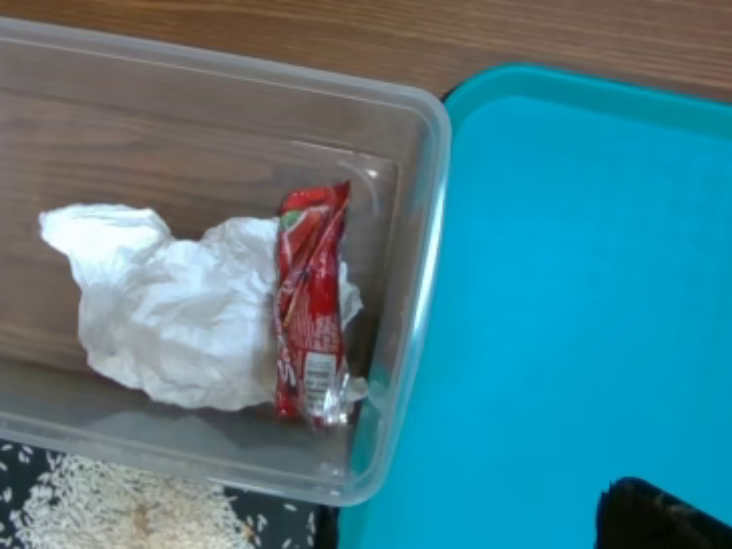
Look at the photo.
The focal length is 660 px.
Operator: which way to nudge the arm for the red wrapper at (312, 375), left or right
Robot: right
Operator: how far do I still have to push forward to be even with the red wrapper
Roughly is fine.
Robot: about 8 in
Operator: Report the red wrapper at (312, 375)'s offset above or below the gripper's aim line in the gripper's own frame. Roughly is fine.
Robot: down: 5 in
